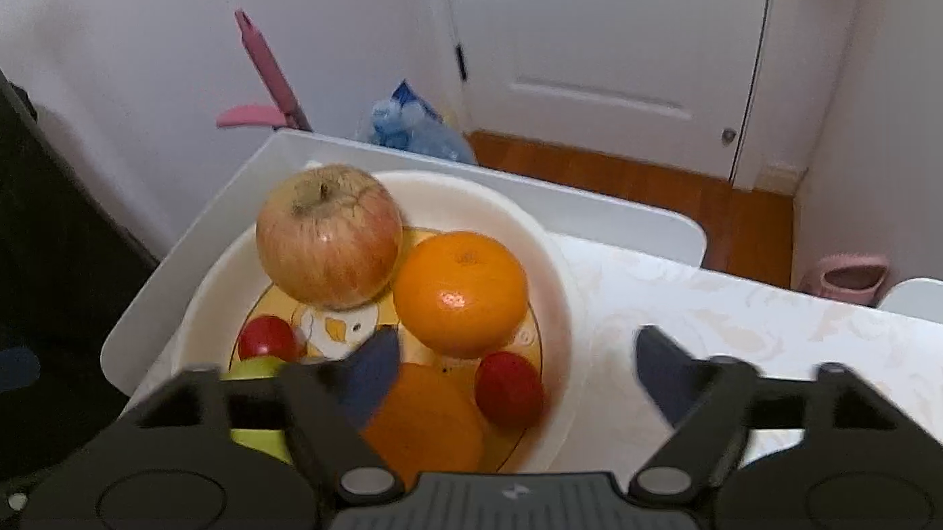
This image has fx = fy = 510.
the white plate @ (433, 200) depth (from camera):
26.8 centimeters
the red fruit @ (508, 390) measured width:
2.7 centimeters
